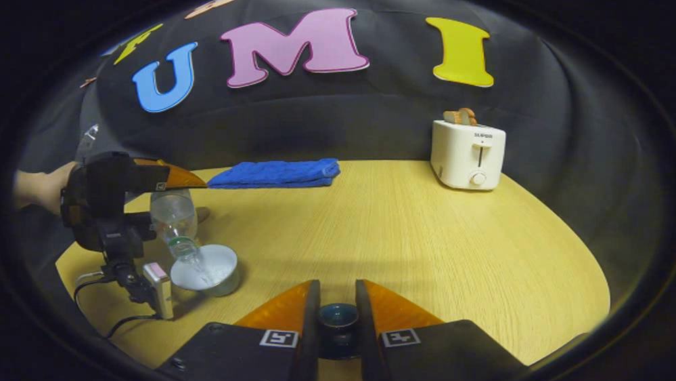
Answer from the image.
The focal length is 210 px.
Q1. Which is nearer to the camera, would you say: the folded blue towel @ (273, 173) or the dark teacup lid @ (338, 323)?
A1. The dark teacup lid.

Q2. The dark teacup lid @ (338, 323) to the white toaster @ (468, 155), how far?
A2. 40.2cm.

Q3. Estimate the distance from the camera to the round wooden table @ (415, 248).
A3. 23.5cm.

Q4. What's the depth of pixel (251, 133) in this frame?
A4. 56.0cm.

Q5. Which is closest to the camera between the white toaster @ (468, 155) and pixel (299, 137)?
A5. The white toaster @ (468, 155).

